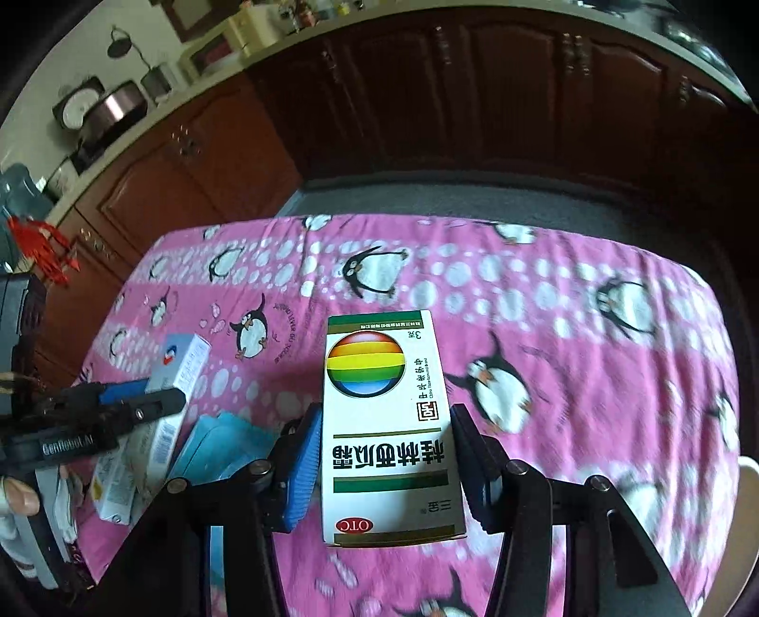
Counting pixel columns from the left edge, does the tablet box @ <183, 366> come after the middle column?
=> no
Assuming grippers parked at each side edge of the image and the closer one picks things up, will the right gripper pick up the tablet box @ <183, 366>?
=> no
